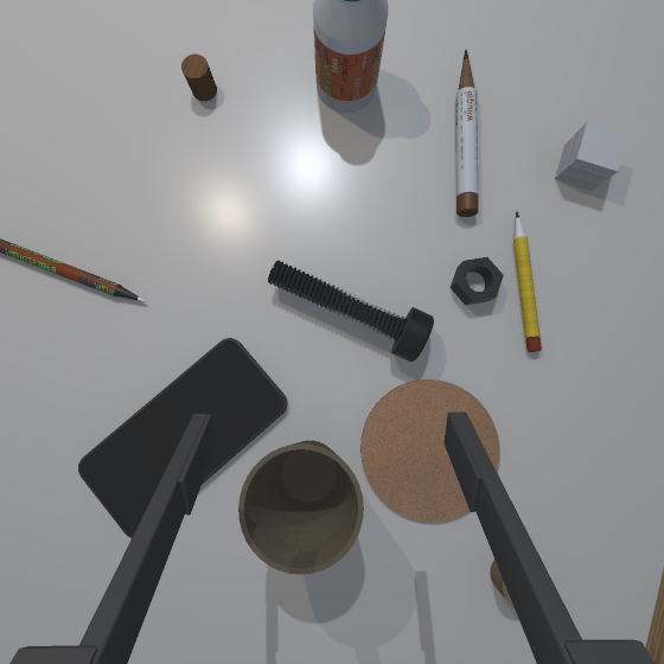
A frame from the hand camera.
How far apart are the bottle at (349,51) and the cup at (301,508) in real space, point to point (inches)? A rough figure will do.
Roughly 13 in.

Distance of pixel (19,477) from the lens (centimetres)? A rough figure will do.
Roughly 32 cm.

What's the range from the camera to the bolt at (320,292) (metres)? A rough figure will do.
Roughly 0.31 m.

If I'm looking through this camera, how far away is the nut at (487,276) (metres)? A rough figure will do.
Roughly 0.33 m.

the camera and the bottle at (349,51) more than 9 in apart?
Yep.

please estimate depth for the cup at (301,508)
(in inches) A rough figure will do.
Roughly 12 in.

